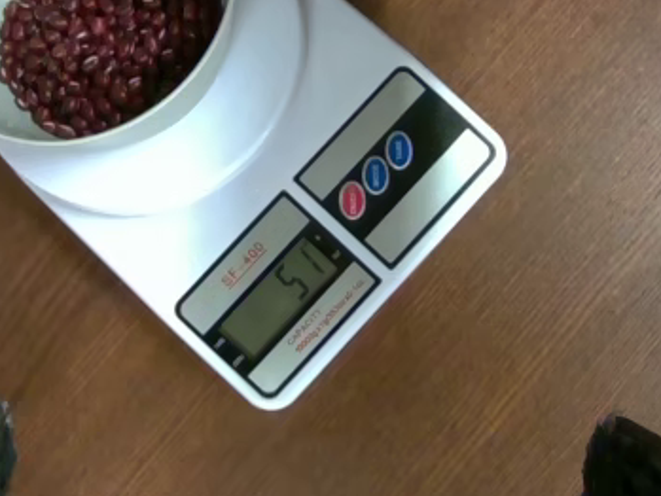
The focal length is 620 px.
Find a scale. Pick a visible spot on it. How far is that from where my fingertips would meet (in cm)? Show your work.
Where the fingertips would meet: at (303, 446), depth ≈ 9.5 cm
Scale: at (264, 218), depth ≈ 25.5 cm
Forward = object depth − fingertip depth = 25.5 − 9.5 = 16.0 cm
Right of the fingertips ≈ -1.8 cm
Down from the fingertips ≈ -3.8 cm
Total distance = √(forward² + right² + down²) = √(16.0² + (-1.8)² + (-3.8)²) = 16.5 cm
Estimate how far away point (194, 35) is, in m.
0.24
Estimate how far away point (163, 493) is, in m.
0.26
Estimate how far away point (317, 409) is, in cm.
26.4
